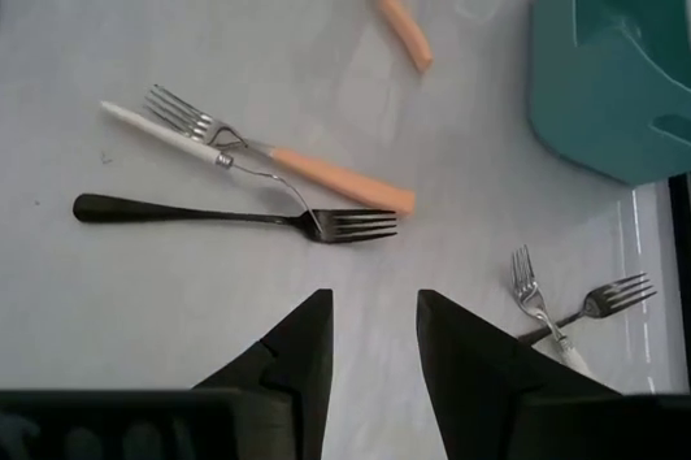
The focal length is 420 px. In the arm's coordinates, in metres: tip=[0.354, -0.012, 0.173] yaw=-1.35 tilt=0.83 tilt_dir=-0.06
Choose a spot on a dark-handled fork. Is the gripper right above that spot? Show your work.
Dark-handled fork: at (350, 225)
Spot straight below the gripper: (271, 377)
Error right in the image ≈ 0.047 m
Error up in the image ≈ 0.104 m
Image right, in the arm's axes = (cos(yaw), sin(yaw)) = (cos(-1.35), sin(-1.35)) = (0.219, -0.976)
Image up, in the arm's axes = (-sin(yaw), cos(yaw)) = (0.976, 0.219)
Move = error right · image right + error up · image up = 0.047 · (0.219, -0.976) + 0.104 · (0.976, 0.219) = (0.112, -0.023) m
New position = tip + move = (0.354, -0.012) + (0.112, -0.023) = (0.466, -0.035) m
Distance to move = √(0.112² + (-0.023)²) = 0.114 m
Lined up (within 0.02 m)? 0.114 ≥ 0.02, so no
